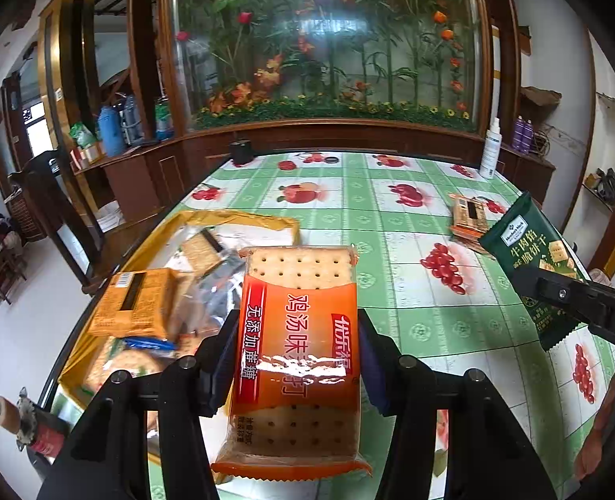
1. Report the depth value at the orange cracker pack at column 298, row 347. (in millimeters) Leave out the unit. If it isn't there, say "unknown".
97
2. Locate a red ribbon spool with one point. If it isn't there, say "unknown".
unknown
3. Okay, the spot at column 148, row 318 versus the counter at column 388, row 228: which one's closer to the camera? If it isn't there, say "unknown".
spot at column 148, row 318
